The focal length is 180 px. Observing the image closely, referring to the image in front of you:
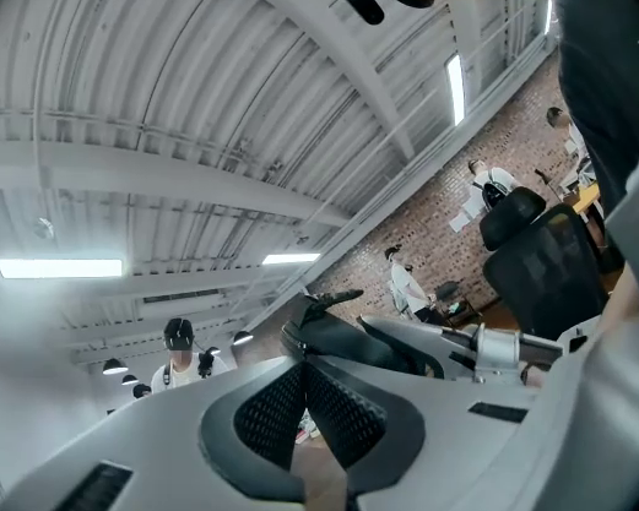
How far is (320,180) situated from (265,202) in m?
1.076

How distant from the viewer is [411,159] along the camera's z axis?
2817 millimetres

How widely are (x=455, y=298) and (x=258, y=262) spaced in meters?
3.818

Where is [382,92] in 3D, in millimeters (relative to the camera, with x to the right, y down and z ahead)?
(650, -1616, 1458)

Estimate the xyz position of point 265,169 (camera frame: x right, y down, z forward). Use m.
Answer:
(-0.612, -0.999, 1.975)

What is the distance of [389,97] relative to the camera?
154.3cm

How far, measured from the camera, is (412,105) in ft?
6.912

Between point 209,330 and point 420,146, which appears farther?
point 209,330

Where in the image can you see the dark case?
(326,332)

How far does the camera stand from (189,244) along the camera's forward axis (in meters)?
2.209

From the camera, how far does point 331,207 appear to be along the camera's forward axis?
10.637 feet

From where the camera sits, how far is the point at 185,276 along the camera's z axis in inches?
101.31

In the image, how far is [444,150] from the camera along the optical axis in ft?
9.156

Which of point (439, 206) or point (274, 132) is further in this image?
point (439, 206)

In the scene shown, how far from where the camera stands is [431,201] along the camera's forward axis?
10.094ft

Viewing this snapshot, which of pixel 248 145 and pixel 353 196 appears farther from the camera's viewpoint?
pixel 353 196

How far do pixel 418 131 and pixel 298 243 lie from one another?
2735 mm

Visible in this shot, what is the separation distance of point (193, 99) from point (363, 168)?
2547 millimetres
